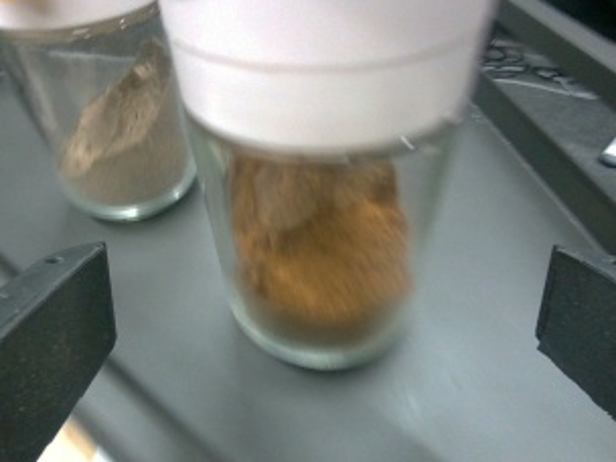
> Depth to pixel (465,286), please. Reply in plain English.
The camera is 185mm from pixel (465,286).
> Is pixel (55,33) in front of pixel (497,270), as seen from the camera? (Y/N)
Y
> How far off is pixel (39,37) from whoever took this picture? Reply in plain English.
Roughly 128mm from the viewpoint.
